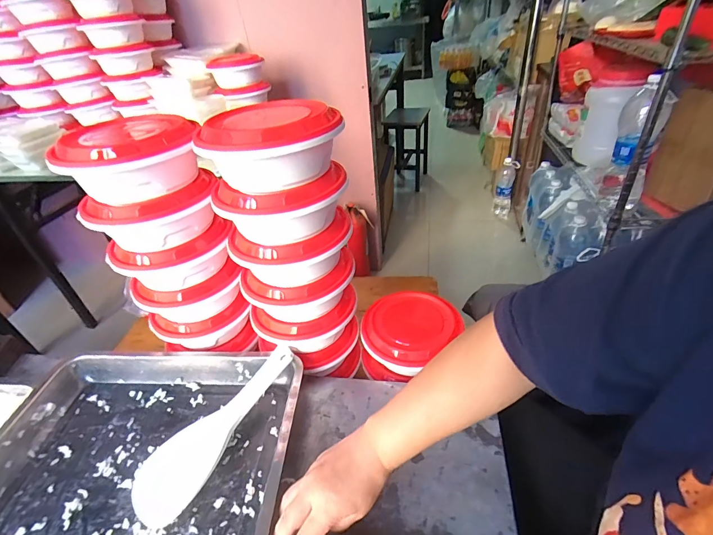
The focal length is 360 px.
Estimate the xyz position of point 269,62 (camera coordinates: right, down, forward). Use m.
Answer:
(-0.335, -0.791, 1.376)

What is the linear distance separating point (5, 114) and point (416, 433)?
1639 mm

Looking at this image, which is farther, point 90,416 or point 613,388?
point 90,416

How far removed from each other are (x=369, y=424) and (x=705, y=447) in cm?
27.8

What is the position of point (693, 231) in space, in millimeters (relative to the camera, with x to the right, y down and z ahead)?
(196, -21, 208)

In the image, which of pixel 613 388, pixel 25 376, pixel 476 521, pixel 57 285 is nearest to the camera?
pixel 613 388

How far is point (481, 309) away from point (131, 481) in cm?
82.2

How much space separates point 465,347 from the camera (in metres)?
0.353

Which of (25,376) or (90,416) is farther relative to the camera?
(25,376)

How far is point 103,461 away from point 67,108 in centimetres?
122.5

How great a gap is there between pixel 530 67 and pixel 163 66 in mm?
1411

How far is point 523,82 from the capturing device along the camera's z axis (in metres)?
1.633

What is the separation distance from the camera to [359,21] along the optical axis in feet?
3.734

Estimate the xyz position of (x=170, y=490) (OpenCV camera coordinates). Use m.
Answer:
(-0.230, 0.276, 0.440)

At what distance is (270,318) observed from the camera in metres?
0.521

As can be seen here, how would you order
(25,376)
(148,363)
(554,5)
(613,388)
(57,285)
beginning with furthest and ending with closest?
(57,285), (554,5), (25,376), (148,363), (613,388)

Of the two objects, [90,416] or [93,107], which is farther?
[93,107]

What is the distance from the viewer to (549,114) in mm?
1310

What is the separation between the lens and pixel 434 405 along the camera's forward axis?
35.8cm

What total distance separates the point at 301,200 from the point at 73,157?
24.2 centimetres

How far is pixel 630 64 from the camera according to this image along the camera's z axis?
1.057 metres

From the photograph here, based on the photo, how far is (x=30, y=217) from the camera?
1413 mm

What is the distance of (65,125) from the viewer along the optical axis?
1.183 meters
